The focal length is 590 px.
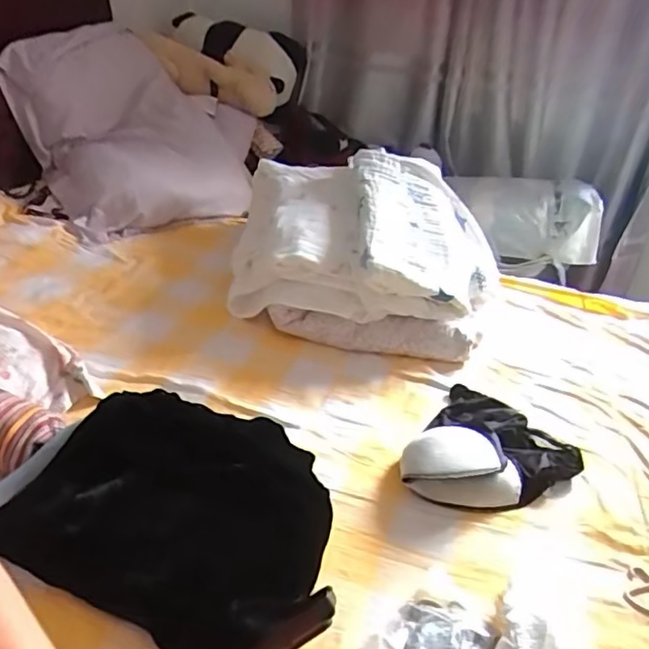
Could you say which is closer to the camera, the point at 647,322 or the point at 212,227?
the point at 647,322

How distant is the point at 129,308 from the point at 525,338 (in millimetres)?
724

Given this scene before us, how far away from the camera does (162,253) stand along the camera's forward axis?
49.86 inches

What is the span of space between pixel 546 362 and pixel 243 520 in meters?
0.64

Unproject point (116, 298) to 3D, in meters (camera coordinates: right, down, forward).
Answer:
(-0.376, -0.047, 1.071)

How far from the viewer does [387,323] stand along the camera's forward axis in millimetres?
1016

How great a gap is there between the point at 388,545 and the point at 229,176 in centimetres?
104.8

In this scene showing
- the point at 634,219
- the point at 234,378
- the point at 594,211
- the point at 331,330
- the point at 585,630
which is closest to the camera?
the point at 585,630

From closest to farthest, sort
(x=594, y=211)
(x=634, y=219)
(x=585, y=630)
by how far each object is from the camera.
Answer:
(x=585, y=630) → (x=594, y=211) → (x=634, y=219)

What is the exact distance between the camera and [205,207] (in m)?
1.33

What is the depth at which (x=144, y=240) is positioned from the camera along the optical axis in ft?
4.14

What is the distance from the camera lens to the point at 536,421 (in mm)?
890

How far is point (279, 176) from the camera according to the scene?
1.22 metres

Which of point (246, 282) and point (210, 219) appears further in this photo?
point (210, 219)

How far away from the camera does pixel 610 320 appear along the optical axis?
1180 mm

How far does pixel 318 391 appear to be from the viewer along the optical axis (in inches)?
35.58

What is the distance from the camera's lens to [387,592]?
24.23 inches

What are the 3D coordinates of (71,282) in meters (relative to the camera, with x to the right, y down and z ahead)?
(-0.451, -0.074, 1.057)

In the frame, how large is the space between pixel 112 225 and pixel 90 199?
2.64 inches

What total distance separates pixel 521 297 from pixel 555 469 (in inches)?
21.57

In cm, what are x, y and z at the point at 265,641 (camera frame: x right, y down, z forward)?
(-5.3, 28.1, 52.5)

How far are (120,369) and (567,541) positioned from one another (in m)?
0.64

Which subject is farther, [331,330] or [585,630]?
[331,330]
